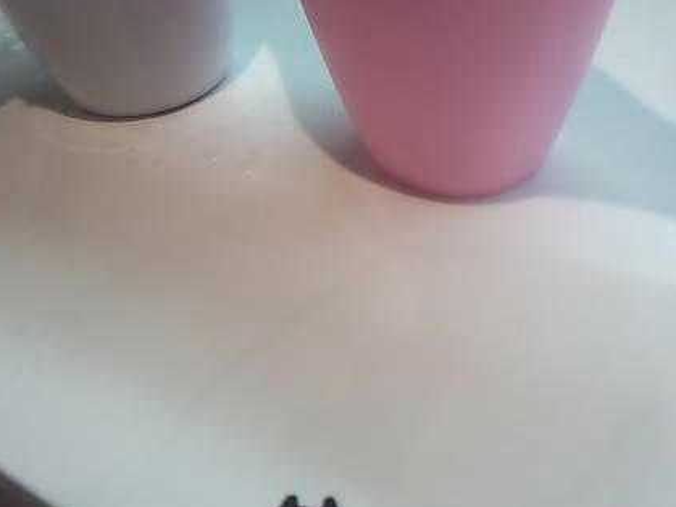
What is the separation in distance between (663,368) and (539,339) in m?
0.037

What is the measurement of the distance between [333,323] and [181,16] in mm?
173

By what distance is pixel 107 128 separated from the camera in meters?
0.362

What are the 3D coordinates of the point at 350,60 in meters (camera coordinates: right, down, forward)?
(0.004, -0.063, 0.240)

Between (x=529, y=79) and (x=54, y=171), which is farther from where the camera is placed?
(x=54, y=171)

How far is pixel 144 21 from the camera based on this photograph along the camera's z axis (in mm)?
331

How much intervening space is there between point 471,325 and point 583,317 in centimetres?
3.6

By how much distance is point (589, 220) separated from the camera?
26.9cm

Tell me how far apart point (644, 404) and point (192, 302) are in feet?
0.505

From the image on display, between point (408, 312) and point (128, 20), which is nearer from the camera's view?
point (408, 312)

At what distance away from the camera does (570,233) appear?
0.265 metres

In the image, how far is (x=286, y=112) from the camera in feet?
1.158

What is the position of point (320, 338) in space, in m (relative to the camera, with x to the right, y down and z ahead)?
(-0.006, 0.028, 0.245)

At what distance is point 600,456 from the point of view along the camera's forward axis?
7.83 inches

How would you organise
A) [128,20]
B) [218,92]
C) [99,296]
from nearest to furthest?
[99,296] → [128,20] → [218,92]

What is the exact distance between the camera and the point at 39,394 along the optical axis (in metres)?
0.245

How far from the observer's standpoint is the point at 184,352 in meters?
0.249

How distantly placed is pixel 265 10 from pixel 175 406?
0.281 m

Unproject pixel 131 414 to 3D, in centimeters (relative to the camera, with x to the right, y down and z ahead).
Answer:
(-6.4, 5.0, 23.4)

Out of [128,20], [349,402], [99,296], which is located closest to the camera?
[349,402]

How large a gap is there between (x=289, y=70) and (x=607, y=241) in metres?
0.195

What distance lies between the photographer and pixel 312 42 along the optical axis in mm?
401

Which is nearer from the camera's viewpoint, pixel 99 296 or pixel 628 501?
pixel 628 501
